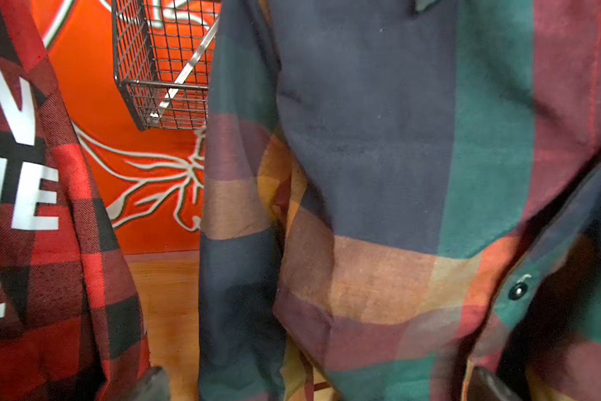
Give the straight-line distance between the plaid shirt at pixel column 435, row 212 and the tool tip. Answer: 10.2 centimetres.
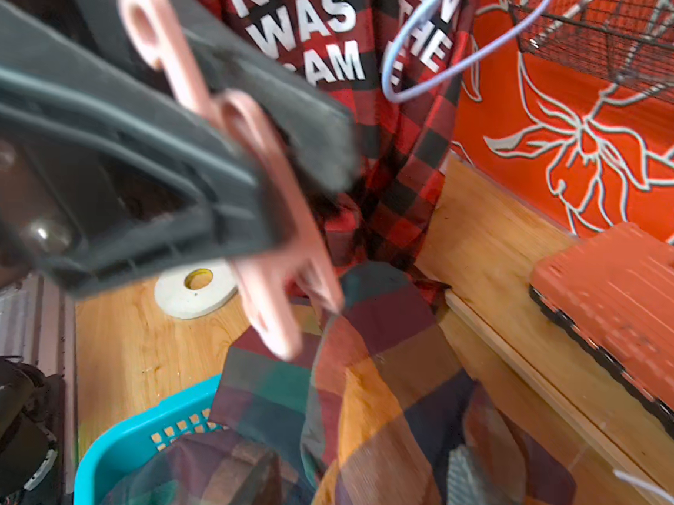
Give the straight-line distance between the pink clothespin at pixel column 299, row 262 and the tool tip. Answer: 5.0 centimetres.
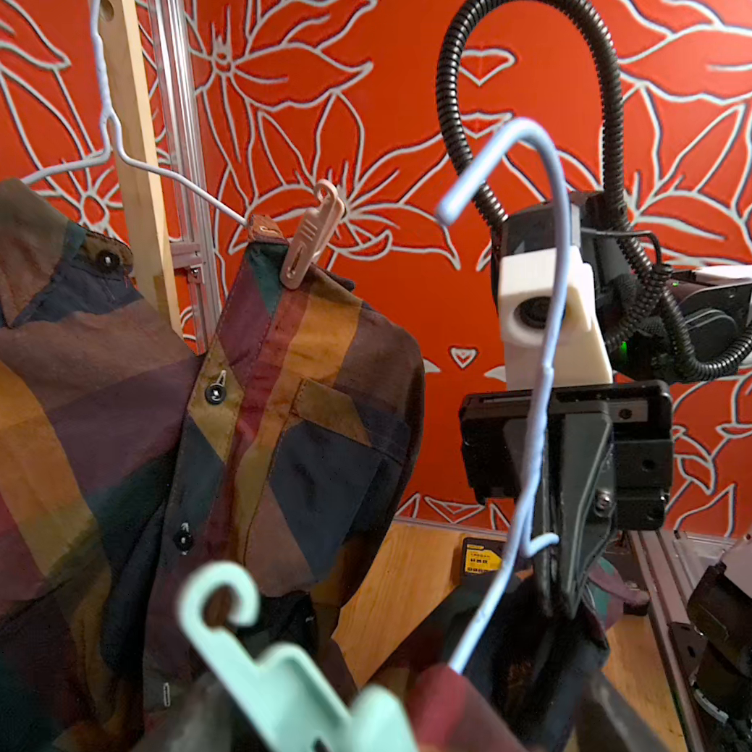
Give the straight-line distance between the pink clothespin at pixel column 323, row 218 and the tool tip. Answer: 23.5 centimetres.
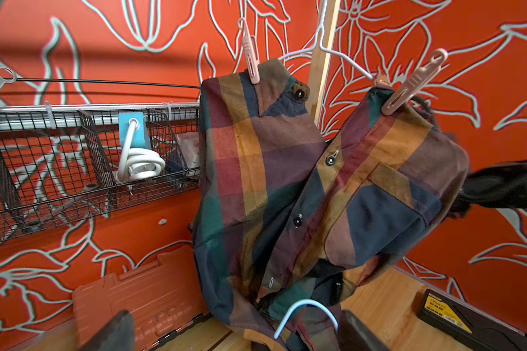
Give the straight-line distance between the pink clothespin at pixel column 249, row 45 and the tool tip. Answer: 32.5 centimetres.
